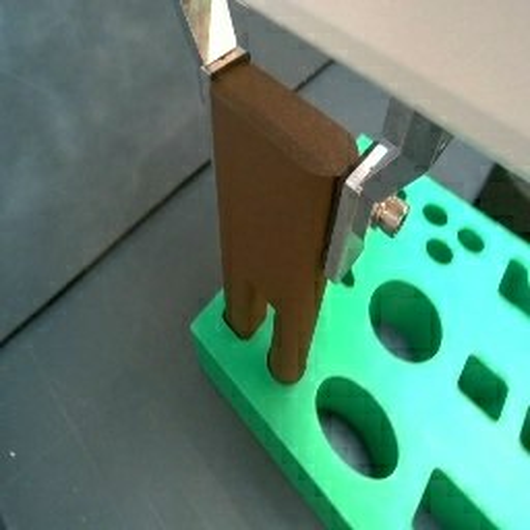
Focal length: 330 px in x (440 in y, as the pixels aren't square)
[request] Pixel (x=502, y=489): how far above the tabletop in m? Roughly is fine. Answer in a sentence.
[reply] Relative to the tabletop, the height of pixel (x=502, y=489) is 0.05 m.
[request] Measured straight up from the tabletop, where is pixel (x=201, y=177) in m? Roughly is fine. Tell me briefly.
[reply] Pixel (x=201, y=177) is 0.00 m above the tabletop.
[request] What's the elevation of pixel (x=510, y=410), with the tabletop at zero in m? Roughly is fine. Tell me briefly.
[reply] Pixel (x=510, y=410) is 0.05 m above the tabletop.
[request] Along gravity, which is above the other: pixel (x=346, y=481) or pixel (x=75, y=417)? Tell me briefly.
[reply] The one that's higher is pixel (x=346, y=481).
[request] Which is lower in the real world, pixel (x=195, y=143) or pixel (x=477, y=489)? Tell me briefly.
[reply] The one that's lower is pixel (x=195, y=143).
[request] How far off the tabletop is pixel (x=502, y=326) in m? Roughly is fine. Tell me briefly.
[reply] Pixel (x=502, y=326) is 0.05 m above the tabletop.
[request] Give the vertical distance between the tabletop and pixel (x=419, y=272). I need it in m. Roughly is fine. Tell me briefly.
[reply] Measured up from the tabletop, pixel (x=419, y=272) is at 0.05 m.
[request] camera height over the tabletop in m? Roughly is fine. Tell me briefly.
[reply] The camera is 0.25 m above the tabletop.
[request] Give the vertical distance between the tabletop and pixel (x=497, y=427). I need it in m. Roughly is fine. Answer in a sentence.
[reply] Relative to the tabletop, the height of pixel (x=497, y=427) is 0.05 m.
